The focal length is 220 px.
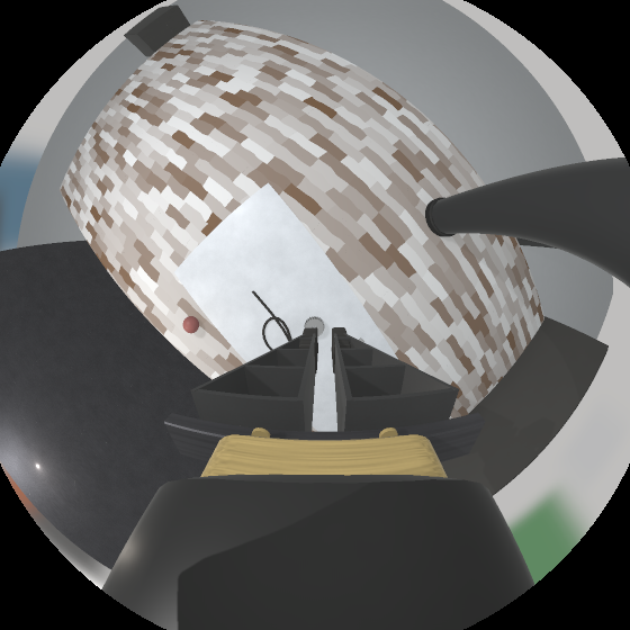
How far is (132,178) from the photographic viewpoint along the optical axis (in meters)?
0.348

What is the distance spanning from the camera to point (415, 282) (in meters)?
0.441

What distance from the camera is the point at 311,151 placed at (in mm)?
361

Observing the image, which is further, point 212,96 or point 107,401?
point 107,401

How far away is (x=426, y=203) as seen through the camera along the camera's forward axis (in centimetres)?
39.0

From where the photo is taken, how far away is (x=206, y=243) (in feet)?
1.343

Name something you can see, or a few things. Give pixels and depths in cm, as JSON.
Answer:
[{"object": "ball", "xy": [190, 324], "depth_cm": 42.4}, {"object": "gear", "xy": [316, 323], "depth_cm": 44.4}]

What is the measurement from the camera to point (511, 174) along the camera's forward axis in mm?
964

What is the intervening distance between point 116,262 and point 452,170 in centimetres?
90.6

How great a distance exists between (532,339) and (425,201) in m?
0.637

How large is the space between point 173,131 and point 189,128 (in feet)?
0.171

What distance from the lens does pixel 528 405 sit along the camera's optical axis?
1.253 feet

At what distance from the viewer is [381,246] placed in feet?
1.377

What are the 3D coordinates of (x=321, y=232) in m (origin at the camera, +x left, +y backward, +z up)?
(-0.012, -0.411, 0.165)

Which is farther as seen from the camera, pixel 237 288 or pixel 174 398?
pixel 174 398

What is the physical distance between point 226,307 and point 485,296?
0.647 meters

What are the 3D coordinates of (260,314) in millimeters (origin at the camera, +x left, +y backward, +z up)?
(117, -455, 1)
